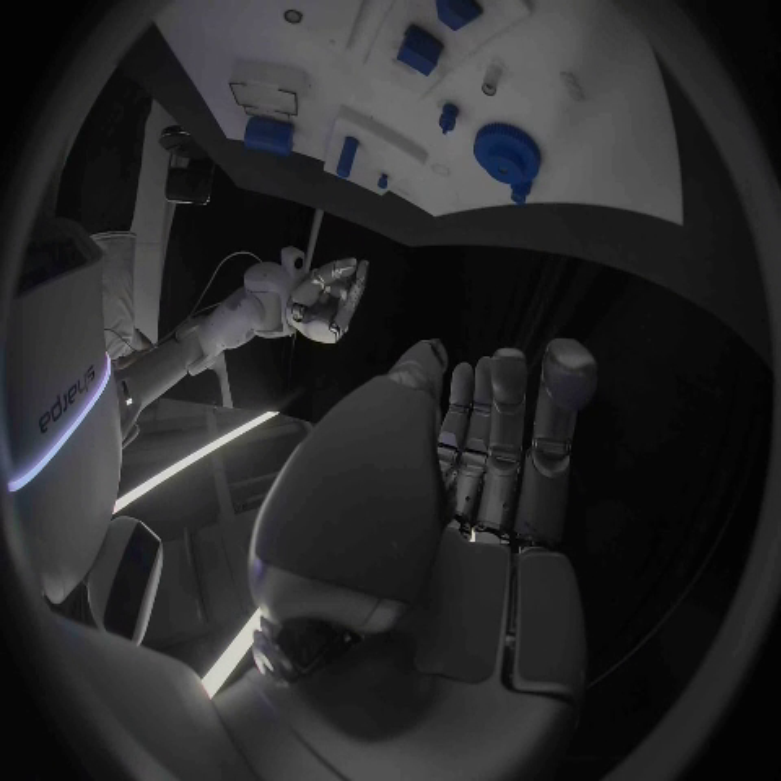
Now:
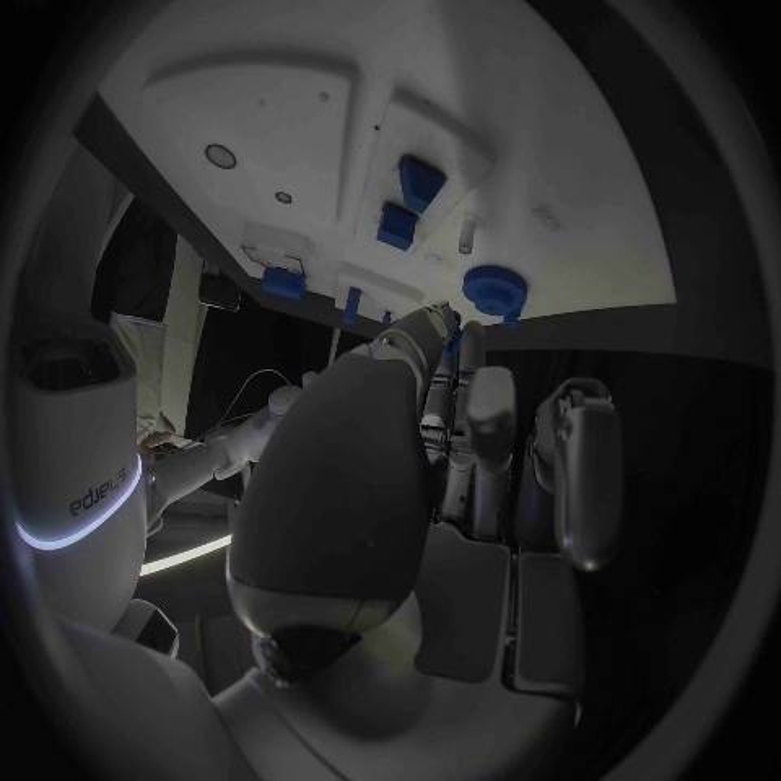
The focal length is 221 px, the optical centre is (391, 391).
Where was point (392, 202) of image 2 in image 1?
[419, 24]
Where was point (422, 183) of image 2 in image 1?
[459, 4]
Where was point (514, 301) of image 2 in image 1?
[527, 169]
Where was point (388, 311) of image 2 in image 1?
[384, 174]
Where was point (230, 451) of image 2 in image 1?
[203, 341]
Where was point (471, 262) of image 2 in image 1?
[487, 117]
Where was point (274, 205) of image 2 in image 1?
[278, 28]
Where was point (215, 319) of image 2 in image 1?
[183, 217]
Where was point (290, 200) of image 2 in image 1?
[300, 19]
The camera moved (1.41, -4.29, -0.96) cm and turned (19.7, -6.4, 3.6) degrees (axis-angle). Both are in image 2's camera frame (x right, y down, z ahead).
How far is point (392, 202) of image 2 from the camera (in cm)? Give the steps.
Match in image 1: (419, 24)
Lens distortion: too large to triangulate
Depth ≈ 11.6 cm
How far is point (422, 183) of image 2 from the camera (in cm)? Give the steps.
Match in image 1: (459, 4)
Lens distortion: too large to triangulate
Depth ≈ 8.6 cm
